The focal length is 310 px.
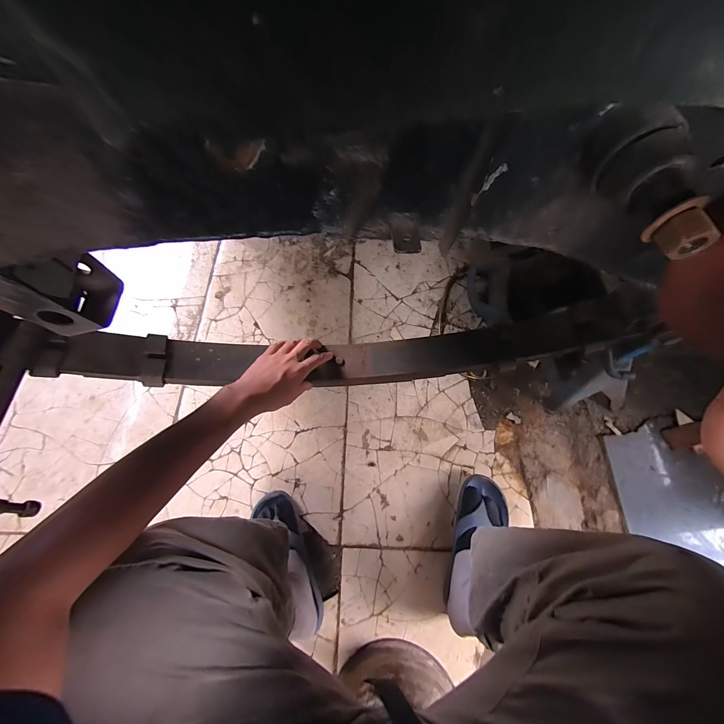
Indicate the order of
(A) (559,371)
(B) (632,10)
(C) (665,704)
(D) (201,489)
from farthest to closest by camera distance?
(A) (559,371)
(D) (201,489)
(C) (665,704)
(B) (632,10)

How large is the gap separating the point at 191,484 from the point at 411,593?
0.51m

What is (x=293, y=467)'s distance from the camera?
2.268 ft

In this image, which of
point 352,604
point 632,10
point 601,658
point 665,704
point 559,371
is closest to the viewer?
point 632,10

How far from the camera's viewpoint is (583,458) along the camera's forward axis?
2.327 ft

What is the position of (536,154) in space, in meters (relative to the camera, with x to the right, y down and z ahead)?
(0.104, -0.124, 0.184)

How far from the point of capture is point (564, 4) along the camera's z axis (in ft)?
0.28

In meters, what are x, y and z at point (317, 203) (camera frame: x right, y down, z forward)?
(-0.029, -0.103, 0.201)

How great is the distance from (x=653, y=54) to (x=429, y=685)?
701mm

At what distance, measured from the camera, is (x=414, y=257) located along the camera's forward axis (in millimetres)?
919

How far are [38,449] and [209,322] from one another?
45.8 cm

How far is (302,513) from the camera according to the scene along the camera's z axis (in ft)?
2.15

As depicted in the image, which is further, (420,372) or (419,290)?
(419,290)

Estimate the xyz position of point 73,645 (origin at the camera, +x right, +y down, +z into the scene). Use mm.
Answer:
(-186, 183, 199)

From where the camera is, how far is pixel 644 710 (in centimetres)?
21.5

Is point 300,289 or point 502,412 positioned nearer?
point 502,412

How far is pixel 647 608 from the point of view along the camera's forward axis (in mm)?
233

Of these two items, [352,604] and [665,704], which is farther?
[352,604]

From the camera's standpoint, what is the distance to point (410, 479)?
68.2cm

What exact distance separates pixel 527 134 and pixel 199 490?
78.6 cm

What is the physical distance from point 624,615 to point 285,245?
3.252 ft

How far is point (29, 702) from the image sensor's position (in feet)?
0.54

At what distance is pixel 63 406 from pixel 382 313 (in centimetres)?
79.8
